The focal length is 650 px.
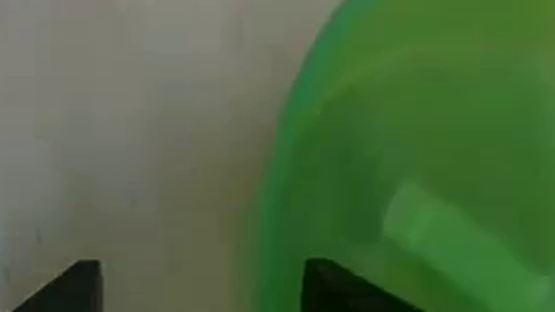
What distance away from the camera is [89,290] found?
0.288 ft

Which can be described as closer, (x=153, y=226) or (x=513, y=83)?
(x=153, y=226)

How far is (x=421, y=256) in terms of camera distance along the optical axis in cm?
13.9

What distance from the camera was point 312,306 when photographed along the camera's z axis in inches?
4.11

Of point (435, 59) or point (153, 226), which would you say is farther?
point (435, 59)

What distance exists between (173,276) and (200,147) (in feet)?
0.085

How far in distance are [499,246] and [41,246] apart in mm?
93

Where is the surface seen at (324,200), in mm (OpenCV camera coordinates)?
(9, 9, 135)

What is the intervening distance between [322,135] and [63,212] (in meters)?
0.054

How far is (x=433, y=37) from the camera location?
0.147m

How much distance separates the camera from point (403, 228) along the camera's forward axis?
0.139m

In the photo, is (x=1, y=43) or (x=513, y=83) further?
(x=513, y=83)

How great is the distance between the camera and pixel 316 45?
14.1 centimetres

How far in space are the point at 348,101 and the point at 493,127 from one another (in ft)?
0.104

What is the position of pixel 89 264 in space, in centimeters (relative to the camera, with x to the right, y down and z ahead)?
(-2.9, 1.7, 9.9)

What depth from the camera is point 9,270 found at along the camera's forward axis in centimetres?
11.3

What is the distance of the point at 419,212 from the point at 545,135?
1.31 inches

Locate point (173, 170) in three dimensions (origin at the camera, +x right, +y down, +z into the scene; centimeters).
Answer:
(-2.0, 0.3, 12.7)

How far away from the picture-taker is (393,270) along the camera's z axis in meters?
0.137

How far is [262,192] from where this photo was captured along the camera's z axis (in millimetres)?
132

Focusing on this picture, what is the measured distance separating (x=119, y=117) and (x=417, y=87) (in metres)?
0.062
